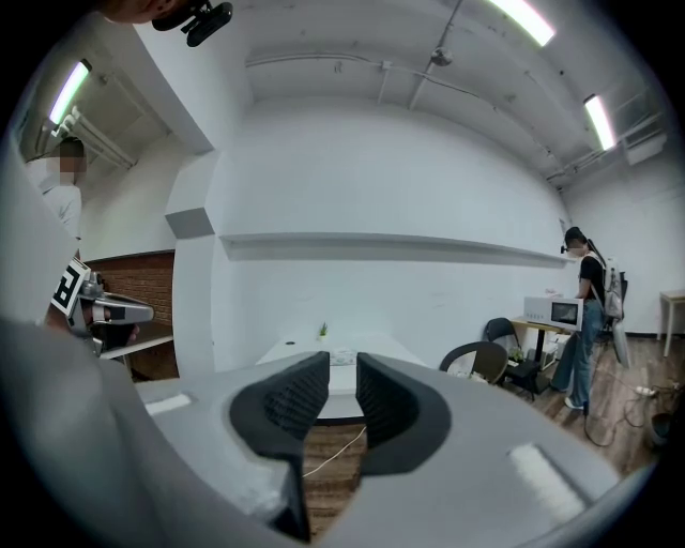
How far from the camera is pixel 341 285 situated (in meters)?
1.168

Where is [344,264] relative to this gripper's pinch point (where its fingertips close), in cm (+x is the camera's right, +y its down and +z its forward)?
(1.5, -11.6, 107.9)

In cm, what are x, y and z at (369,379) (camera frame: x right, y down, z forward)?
(1.7, 6.8, 9.2)

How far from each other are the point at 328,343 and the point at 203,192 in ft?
4.332

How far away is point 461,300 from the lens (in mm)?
1242

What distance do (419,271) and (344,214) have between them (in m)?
0.736

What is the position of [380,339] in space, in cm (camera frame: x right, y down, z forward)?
(26.4, 47.0, 107.9)

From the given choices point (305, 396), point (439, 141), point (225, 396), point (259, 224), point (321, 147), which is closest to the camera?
point (225, 396)

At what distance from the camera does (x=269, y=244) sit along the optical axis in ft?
3.782

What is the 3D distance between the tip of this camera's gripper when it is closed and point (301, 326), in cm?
109.9

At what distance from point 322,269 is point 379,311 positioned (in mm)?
527

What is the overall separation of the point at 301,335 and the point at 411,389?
1.166 meters

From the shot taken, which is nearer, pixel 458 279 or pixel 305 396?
pixel 305 396

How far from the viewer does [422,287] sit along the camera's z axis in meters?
1.220

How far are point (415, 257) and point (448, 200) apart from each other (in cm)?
57.8

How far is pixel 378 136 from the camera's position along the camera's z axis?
1173mm

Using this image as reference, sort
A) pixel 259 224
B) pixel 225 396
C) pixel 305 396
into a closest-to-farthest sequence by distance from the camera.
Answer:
pixel 225 396 < pixel 305 396 < pixel 259 224

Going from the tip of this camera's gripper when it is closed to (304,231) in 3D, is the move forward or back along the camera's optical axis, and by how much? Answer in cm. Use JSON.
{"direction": "forward", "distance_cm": 91.1}

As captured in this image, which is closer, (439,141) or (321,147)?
(321,147)

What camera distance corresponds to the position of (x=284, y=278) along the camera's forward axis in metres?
1.138

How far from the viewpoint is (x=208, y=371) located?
2.717 feet

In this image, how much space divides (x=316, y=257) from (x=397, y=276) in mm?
636

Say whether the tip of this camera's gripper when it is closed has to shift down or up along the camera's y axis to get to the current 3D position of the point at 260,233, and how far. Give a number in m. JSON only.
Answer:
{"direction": "up", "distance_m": 0.319}

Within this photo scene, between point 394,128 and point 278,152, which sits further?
point 394,128

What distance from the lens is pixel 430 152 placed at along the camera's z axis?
1208 millimetres

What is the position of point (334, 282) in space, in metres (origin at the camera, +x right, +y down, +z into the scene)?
(-0.062, 0.063, 1.166)

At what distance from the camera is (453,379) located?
6.2cm
